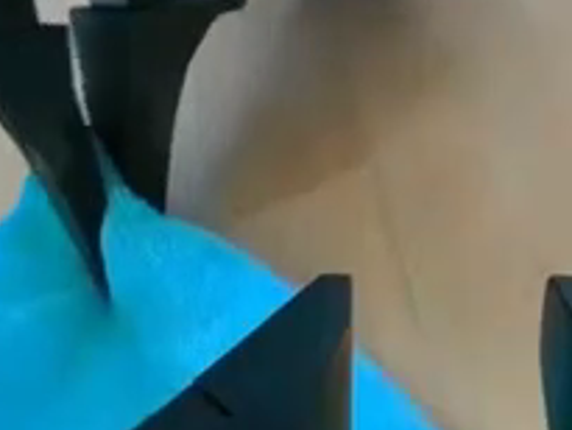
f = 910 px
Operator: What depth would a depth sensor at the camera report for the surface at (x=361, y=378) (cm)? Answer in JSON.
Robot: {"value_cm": 19.0}
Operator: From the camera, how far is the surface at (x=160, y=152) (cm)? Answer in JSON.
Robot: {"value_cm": 23.3}
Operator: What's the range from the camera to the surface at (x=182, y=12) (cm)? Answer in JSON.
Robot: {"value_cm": 21.7}
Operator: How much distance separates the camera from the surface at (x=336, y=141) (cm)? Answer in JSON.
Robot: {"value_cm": 23.6}
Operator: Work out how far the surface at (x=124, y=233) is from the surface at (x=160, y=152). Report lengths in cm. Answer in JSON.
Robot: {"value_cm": 2.2}
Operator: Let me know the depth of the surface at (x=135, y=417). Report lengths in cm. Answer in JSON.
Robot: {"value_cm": 21.7}
